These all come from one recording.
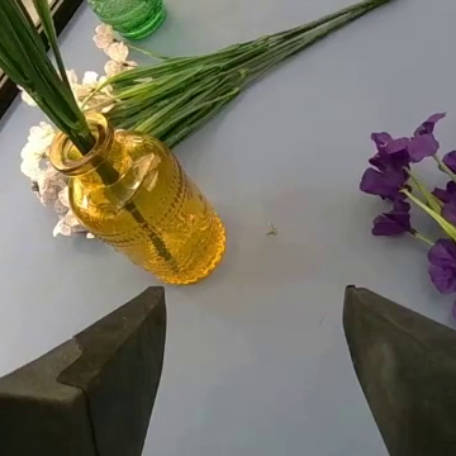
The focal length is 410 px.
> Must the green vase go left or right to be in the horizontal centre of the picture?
right
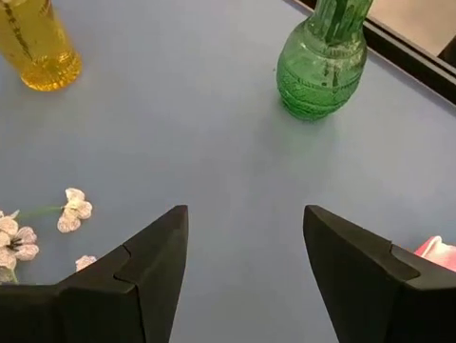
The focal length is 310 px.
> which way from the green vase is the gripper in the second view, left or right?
left
